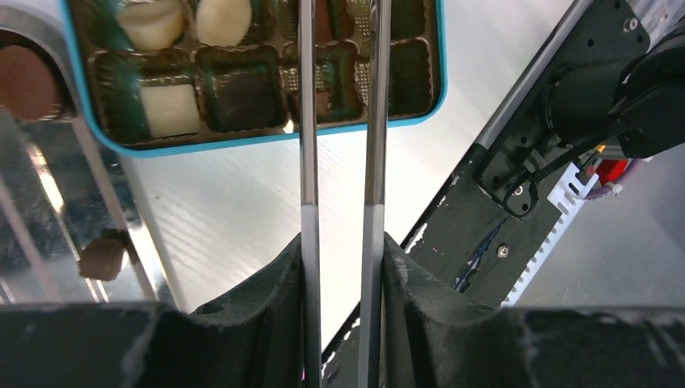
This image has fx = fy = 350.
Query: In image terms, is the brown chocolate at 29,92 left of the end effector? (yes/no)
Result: yes
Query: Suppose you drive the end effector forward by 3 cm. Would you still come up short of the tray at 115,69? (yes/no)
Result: yes
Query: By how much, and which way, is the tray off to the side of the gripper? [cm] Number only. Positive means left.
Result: 10.9
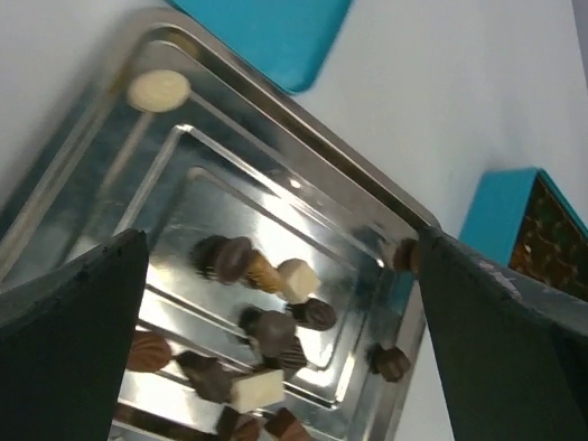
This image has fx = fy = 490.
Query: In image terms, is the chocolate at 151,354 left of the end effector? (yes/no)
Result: yes
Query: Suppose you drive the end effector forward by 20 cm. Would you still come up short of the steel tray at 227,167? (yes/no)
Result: no
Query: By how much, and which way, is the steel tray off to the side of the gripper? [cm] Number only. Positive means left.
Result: 4.0
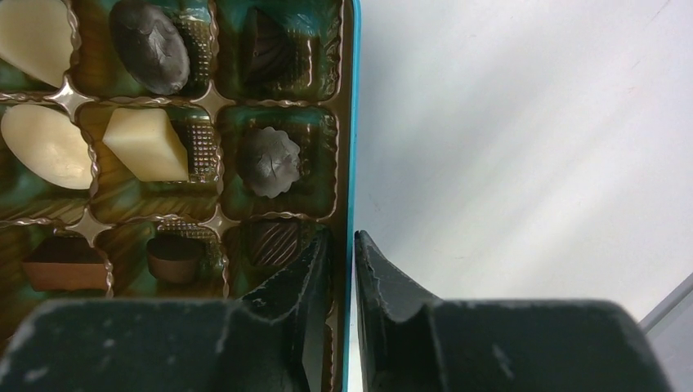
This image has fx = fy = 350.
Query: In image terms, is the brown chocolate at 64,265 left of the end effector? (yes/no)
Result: yes
